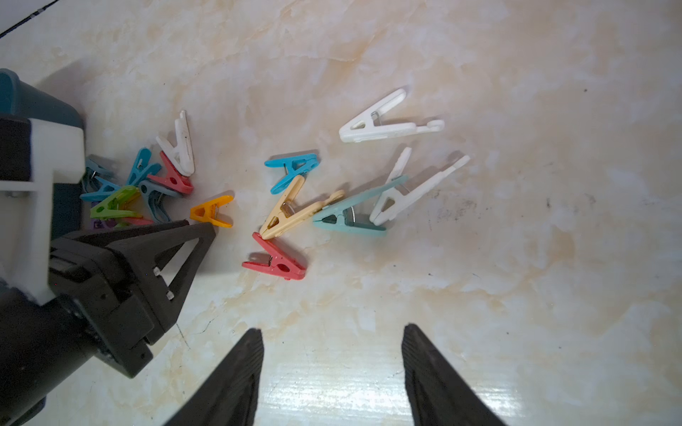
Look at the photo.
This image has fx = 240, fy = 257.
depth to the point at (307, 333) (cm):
19.7
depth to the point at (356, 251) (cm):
19.6
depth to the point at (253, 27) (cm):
26.8
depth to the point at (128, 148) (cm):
29.5
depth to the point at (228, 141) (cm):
25.2
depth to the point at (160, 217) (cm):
25.3
